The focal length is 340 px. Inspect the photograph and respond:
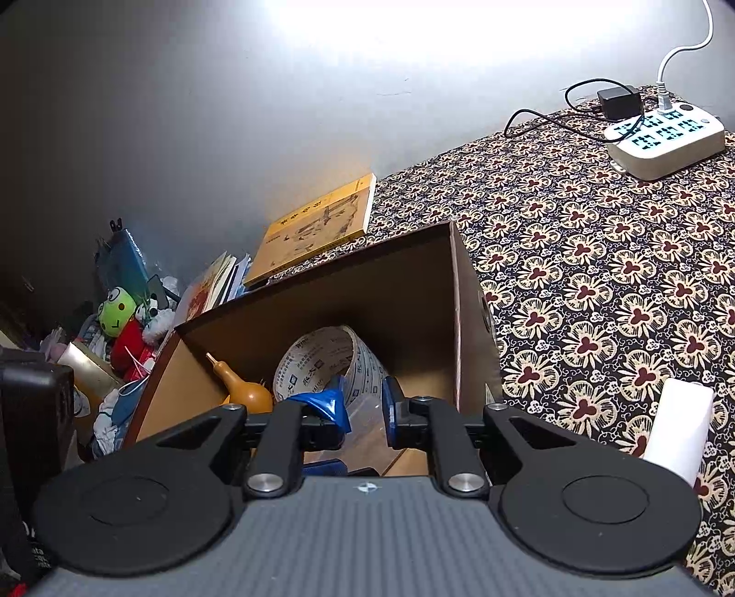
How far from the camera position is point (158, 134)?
551 mm

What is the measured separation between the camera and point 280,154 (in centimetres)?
58.1

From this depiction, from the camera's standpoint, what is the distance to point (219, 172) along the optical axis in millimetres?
614

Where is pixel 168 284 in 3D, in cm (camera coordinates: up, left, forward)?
(4.1, 51.0, 76.9)

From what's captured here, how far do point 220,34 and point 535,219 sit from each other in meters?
0.57

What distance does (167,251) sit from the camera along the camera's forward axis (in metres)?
0.77

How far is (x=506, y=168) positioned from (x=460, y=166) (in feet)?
0.27

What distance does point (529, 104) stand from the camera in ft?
1.48

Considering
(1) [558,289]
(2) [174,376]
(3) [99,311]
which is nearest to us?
(1) [558,289]

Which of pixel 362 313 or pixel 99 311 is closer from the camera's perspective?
pixel 362 313

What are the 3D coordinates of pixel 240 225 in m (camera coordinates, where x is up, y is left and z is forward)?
(0.163, 0.280, 0.702)

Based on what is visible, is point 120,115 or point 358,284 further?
point 120,115

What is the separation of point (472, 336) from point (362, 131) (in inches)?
19.16

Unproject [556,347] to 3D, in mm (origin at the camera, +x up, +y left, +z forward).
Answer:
(-35, -139, 226)

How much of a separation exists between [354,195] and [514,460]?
1.789 ft

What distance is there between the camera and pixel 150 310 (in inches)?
25.41

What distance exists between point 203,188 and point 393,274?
584mm

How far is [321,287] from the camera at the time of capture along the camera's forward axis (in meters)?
0.27

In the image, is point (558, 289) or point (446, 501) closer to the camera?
point (446, 501)

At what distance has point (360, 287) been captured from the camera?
25.9 centimetres

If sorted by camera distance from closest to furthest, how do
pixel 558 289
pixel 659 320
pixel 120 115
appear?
pixel 659 320, pixel 558 289, pixel 120 115

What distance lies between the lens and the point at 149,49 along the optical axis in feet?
1.37

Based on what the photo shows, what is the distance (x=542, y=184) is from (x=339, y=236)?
11.47 inches
